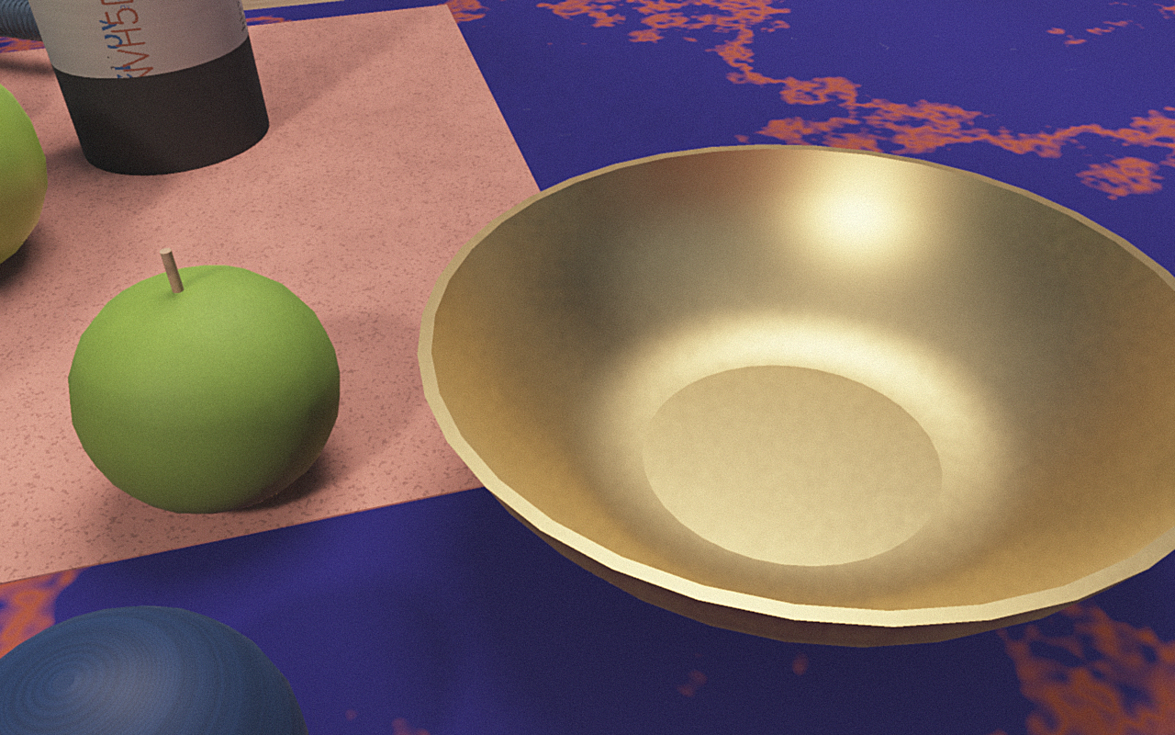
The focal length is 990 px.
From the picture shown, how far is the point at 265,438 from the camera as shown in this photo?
0.219 meters

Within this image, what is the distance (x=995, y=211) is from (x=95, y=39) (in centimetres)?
31.5

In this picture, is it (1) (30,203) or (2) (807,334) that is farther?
(1) (30,203)

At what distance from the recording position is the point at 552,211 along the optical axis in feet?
0.895

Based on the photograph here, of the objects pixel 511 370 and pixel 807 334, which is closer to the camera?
pixel 511 370

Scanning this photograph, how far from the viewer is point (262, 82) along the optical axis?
0.473 metres

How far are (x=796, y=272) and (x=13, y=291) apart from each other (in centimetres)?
25.4

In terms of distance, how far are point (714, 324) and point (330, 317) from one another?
0.394ft

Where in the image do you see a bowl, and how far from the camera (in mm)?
[815, 390], 270 mm

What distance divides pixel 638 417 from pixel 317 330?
0.085 m

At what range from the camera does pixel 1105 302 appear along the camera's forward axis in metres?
0.243

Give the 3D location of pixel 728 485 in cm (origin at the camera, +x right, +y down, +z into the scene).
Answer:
(3.4, 2.9, 24.2)

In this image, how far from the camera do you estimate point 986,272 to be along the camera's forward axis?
27.1 centimetres

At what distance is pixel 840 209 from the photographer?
0.953ft

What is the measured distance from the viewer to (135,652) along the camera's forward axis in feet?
0.478

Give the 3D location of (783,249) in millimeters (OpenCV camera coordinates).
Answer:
(58, -35, 293)

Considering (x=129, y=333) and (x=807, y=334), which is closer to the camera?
(x=129, y=333)

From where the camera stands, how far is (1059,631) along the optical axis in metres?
0.211
